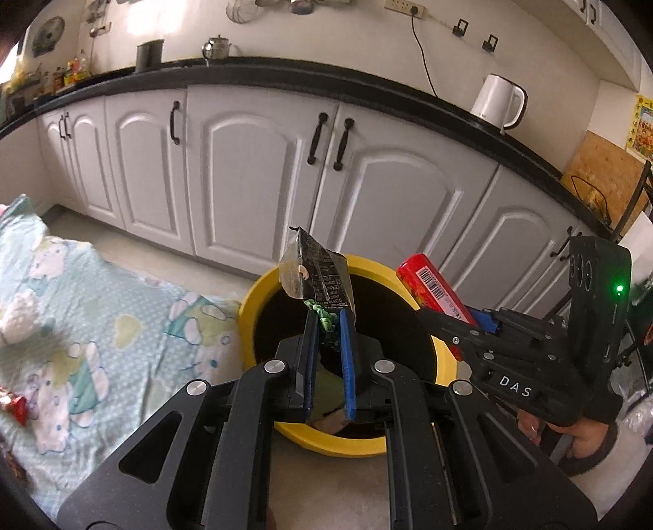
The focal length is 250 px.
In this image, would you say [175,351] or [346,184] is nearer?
[175,351]

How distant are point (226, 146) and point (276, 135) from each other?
14.3 centimetres

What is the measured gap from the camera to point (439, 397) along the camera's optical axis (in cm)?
6.9

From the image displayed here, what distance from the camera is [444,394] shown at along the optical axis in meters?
0.07

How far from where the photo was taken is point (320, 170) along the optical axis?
1.856 feet

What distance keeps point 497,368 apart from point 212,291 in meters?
0.92

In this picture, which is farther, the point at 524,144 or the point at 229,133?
the point at 524,144

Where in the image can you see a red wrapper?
(14,407)

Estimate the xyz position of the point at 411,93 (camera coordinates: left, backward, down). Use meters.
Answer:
(-0.337, -0.794, -0.655)

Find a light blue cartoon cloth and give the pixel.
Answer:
(102, 326)

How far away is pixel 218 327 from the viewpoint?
8.00 inches

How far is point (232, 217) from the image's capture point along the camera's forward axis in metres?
0.70

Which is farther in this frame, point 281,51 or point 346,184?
point 281,51

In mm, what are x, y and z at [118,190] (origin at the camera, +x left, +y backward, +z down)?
(795, -693, -266)

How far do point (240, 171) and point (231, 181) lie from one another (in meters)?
0.05

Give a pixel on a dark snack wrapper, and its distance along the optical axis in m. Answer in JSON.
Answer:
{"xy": [316, 274], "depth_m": 0.139}

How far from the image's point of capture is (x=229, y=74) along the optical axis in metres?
0.42

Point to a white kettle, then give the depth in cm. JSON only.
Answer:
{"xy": [498, 101], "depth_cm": 61.2}

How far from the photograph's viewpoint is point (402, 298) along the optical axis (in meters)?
0.36

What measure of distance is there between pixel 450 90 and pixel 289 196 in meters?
0.81

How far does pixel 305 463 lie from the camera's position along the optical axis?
0.621ft

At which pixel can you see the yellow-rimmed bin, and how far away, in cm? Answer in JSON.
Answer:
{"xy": [260, 285], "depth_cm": 29.5}
